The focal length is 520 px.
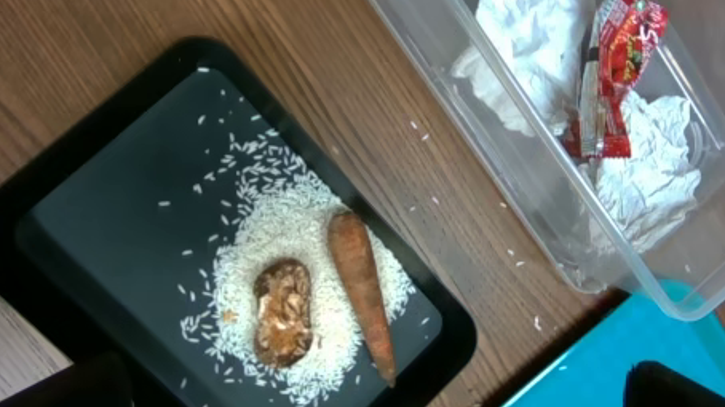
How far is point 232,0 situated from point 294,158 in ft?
0.365

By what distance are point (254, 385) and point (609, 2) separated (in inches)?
14.07

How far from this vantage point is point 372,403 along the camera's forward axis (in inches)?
14.33

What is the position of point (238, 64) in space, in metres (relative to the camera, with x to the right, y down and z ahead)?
(-0.080, -0.090, 0.337)

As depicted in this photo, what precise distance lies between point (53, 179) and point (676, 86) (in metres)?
0.444

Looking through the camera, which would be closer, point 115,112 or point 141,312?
point 115,112

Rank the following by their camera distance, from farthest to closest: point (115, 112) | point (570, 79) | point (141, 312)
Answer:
point (570, 79), point (141, 312), point (115, 112)

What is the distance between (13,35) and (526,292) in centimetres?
38.2

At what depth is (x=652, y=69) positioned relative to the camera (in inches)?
15.34

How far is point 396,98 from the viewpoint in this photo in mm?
364

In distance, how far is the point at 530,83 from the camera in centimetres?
36.3

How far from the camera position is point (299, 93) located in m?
0.351

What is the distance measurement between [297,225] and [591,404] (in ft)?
0.874

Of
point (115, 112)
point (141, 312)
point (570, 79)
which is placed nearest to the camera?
point (115, 112)

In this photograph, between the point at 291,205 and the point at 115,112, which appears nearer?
the point at 115,112

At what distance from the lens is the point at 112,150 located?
12.85 inches

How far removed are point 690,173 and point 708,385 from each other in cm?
18.1

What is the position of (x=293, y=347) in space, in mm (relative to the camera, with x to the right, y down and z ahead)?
(-44, 92, 335)

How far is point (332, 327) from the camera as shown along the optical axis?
35.6cm

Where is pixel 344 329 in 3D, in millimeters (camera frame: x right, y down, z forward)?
(-12, 86, 357)

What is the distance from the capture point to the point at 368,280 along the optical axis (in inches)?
13.15

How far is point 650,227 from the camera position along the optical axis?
0.379 m
